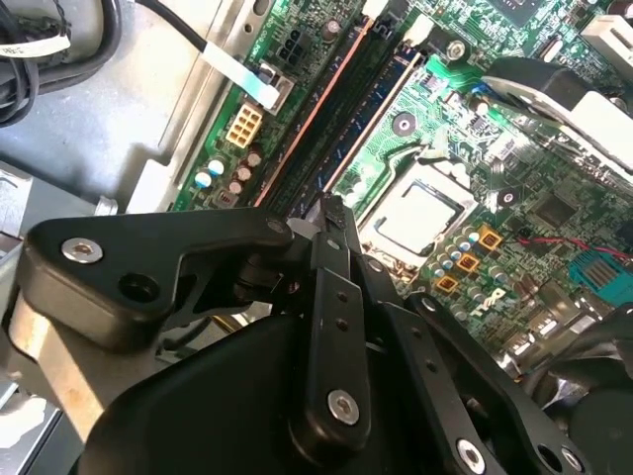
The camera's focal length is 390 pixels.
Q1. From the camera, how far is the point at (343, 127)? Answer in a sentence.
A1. From the viewpoint of this photo, the point at (343, 127) is 18.3 cm away.

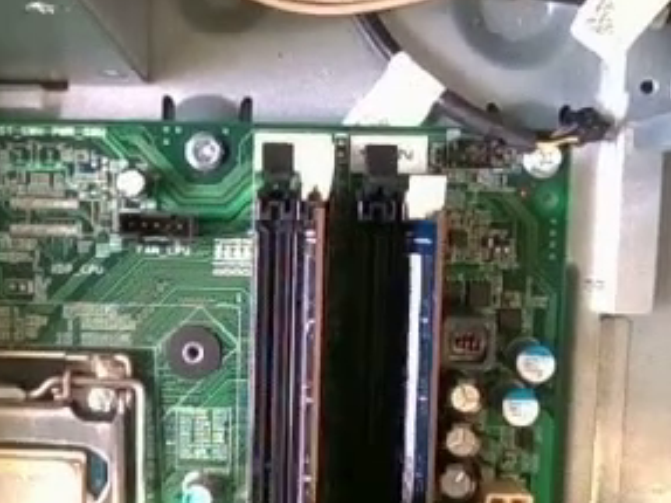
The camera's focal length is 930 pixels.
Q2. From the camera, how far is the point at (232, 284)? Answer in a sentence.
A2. From the viewpoint of this photo, the point at (232, 284) is 19.9 cm away.

